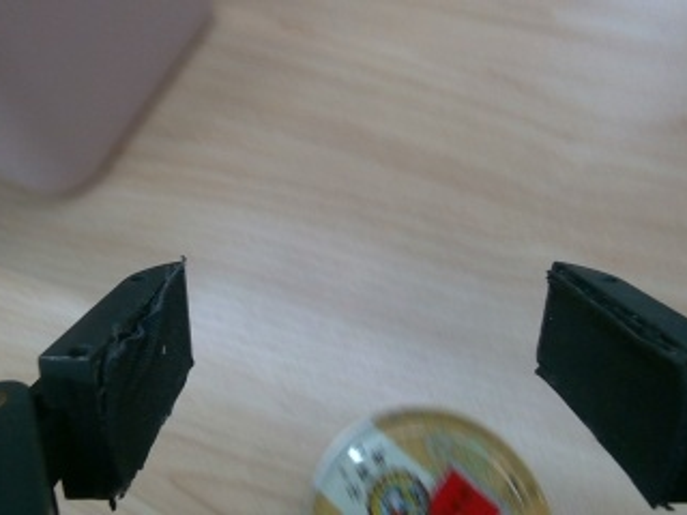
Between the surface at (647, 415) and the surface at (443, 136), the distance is 174mm.
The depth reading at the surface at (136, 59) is 206mm.
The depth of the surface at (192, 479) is 157mm.
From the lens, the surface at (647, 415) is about 71mm away.
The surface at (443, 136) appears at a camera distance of 225mm.
